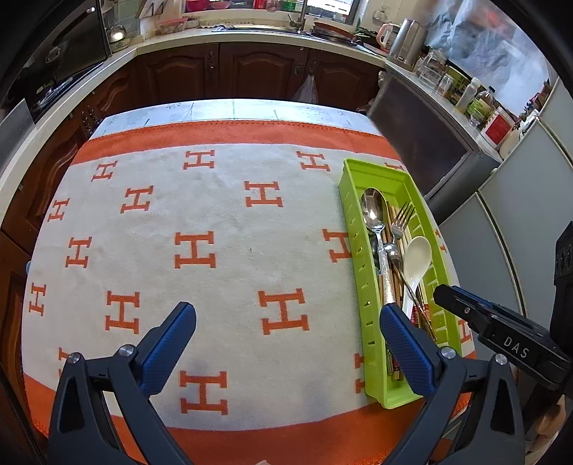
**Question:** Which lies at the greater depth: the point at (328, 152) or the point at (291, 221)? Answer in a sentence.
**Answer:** Between the point at (328, 152) and the point at (291, 221), the one lying at greater depth is the point at (328, 152).

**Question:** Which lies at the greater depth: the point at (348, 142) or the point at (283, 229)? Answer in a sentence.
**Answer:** Between the point at (348, 142) and the point at (283, 229), the one lying at greater depth is the point at (348, 142).

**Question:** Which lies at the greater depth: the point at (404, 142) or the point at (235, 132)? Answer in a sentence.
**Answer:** Between the point at (404, 142) and the point at (235, 132), the one lying at greater depth is the point at (404, 142).

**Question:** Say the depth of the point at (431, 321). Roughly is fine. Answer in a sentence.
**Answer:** In this image, the depth of the point at (431, 321) is roughly 0.23m.

